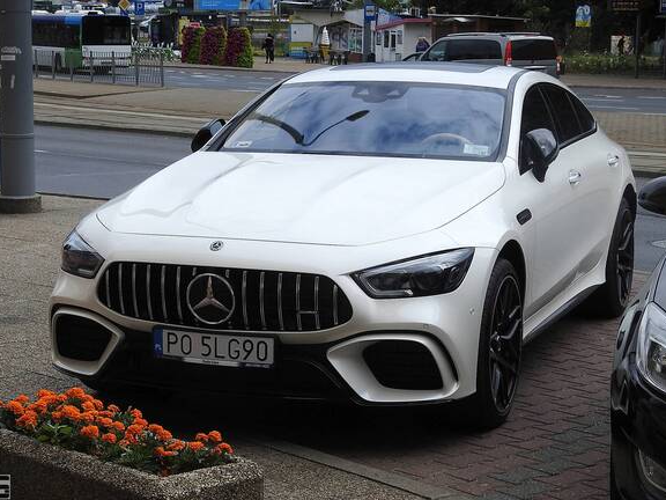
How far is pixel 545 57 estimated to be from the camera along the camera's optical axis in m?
32.8

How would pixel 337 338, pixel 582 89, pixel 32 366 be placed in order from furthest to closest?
1. pixel 582 89
2. pixel 32 366
3. pixel 337 338

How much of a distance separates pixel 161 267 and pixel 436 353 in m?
1.10

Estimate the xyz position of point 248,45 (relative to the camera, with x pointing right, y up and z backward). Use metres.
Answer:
(-3.93, 9.44, -61.17)

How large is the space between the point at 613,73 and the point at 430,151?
49.5 metres

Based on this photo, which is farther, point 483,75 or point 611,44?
point 611,44

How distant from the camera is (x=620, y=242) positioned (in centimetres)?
784

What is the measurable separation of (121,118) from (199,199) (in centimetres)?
2157

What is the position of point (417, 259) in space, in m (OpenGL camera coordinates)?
(0.32, -0.04, -4.99)

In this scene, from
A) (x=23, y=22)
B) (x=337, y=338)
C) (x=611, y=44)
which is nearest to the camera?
(x=337, y=338)

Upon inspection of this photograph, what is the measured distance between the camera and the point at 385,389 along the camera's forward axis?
5006 millimetres

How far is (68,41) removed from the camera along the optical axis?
51633mm

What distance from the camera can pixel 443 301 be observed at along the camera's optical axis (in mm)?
4969

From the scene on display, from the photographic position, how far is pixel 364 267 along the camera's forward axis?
4.93 m

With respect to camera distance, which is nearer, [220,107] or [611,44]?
[220,107]

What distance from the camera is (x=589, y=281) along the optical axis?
23.7 ft

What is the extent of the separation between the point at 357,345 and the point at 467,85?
7.09ft

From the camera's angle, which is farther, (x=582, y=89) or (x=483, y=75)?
(x=582, y=89)

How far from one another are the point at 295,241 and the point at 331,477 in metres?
0.90

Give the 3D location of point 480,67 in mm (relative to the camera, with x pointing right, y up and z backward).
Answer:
(789, 975, -7067)

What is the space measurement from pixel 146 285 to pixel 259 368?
56cm

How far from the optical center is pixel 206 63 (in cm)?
6381

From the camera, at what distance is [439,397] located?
5.03 metres
